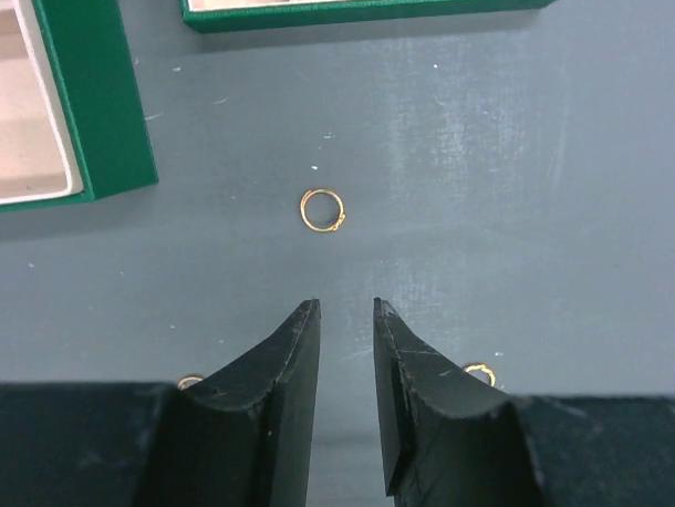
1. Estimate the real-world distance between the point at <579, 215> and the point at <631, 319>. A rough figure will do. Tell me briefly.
Around 68 mm.
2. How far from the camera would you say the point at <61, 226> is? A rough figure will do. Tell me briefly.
The camera is 225 mm from the point at <61, 226>.
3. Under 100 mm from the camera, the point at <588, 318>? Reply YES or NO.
NO
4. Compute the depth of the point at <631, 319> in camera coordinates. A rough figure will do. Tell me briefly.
It's about 231 mm away.
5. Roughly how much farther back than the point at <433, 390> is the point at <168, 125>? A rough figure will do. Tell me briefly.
Roughly 136 mm farther from the camera.
